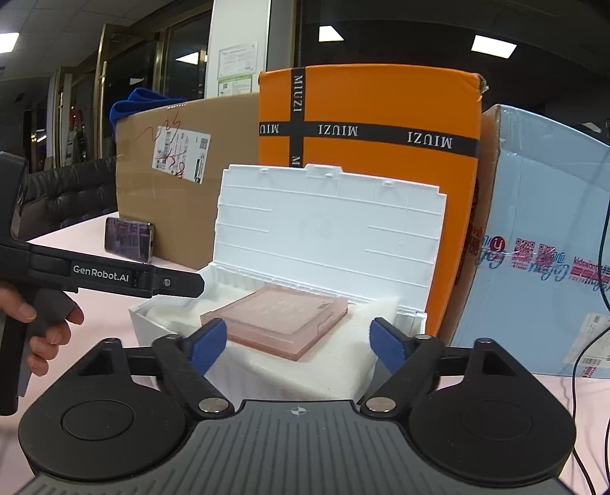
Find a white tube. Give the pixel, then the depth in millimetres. Not in frame.
